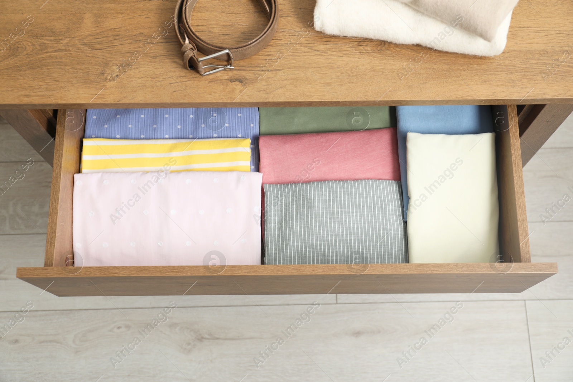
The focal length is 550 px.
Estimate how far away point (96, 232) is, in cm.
75.0
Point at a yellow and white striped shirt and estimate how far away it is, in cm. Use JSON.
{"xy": [165, 154], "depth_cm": 78.7}
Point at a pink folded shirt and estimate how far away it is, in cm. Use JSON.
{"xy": [167, 219], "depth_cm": 74.9}
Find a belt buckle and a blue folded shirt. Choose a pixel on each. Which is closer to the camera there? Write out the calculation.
Belt buckle: pixel (216, 66), depth ~ 67.0 cm
Blue folded shirt: pixel (176, 125), depth ~ 81.3 cm
Depths: 67.0 < 81.3
Closer: belt buckle
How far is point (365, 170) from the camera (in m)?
0.79
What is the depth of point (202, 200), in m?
0.76
